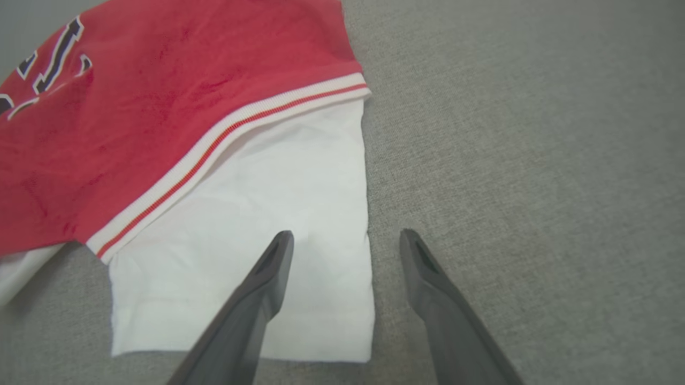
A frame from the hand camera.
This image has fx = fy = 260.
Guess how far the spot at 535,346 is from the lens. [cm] 8.7
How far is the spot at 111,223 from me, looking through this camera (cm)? 12.2
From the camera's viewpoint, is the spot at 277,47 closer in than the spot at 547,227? No
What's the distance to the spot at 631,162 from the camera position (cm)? 10.0
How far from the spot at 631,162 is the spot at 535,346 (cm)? 8.4
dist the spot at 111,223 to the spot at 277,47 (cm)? 11.7
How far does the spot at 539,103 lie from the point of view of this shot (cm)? 11.2
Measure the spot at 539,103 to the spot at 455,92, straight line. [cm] 3.6
